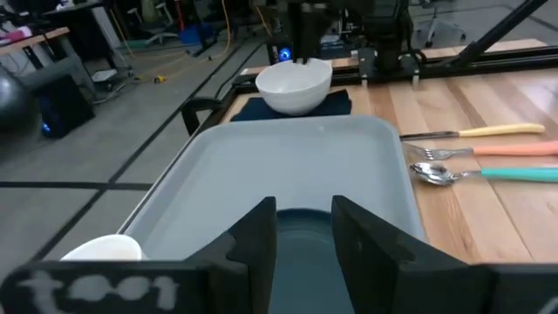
Query: Distance between end-effector fingertips and the plate at pixel (305, 242)? Answer in a sentence.
Result: The plate at pixel (305, 242) is located 22.9 cm from the end effector's fingertips.
